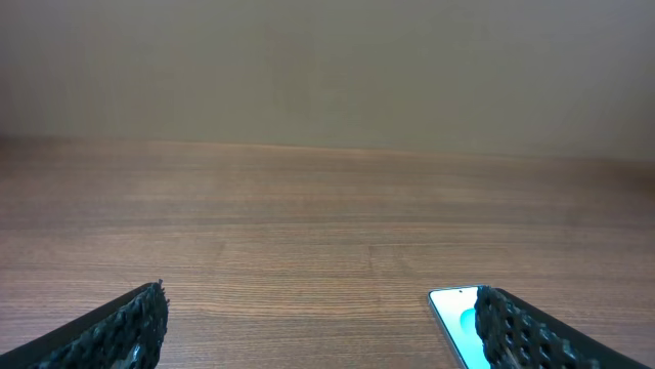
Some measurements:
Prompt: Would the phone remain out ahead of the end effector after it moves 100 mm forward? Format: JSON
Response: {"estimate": true}

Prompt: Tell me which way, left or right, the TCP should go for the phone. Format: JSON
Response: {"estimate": "right"}

